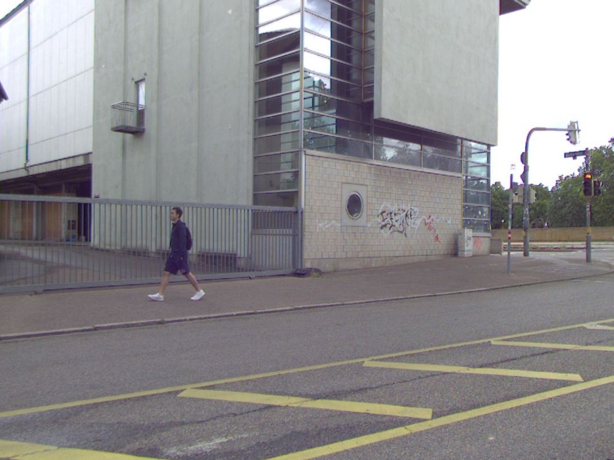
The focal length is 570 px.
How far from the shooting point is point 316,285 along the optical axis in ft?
44.8

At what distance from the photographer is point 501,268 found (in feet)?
57.8

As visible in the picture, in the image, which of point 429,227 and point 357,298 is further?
point 429,227

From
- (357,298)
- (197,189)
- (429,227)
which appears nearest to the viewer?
(357,298)

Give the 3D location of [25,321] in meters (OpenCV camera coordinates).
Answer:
(-4.34, 1.35, 8.77)

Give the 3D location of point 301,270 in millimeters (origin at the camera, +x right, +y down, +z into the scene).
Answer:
(-172, 1151, 16719)

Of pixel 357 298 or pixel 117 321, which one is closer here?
pixel 117 321

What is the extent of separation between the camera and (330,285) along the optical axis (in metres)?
13.5

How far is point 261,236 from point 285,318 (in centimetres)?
970

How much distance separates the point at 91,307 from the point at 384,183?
1290 cm

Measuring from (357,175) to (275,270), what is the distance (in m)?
4.60

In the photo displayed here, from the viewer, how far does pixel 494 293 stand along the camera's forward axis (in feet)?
39.9

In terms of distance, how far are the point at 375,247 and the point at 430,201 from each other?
3858mm

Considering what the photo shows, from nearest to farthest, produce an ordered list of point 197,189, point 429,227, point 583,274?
1. point 583,274
2. point 197,189
3. point 429,227

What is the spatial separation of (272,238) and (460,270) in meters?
5.91

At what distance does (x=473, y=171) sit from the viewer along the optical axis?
82.7ft

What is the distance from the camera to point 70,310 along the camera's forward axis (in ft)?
31.5

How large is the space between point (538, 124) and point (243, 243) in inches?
651

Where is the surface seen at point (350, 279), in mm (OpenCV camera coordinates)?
(1176, 1250, 15156)

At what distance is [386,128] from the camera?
20686mm

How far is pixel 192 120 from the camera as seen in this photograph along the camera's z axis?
21238 millimetres

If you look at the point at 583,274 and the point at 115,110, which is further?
the point at 115,110

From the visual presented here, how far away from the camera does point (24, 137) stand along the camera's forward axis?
38114mm
